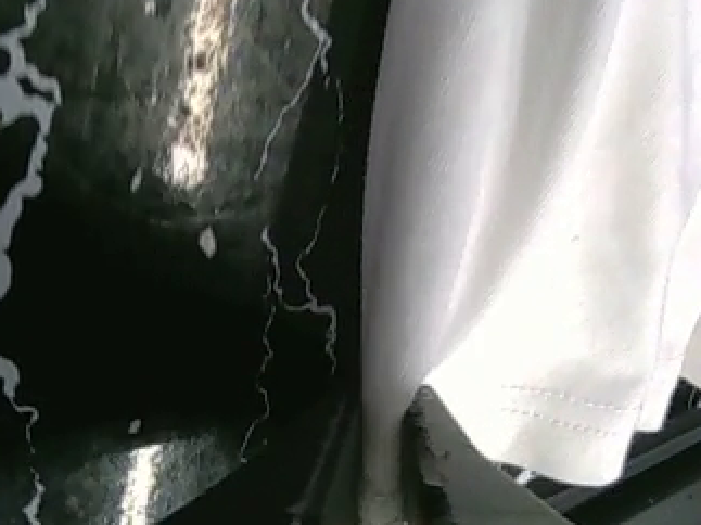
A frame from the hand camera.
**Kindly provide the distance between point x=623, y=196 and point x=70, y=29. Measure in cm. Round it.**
10 centimetres

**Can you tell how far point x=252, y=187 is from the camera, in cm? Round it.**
12 centimetres

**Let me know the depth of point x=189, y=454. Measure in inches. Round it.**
5 inches

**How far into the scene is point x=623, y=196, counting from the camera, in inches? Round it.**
6 inches

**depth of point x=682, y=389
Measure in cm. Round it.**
27 centimetres

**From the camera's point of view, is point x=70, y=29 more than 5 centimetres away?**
Yes

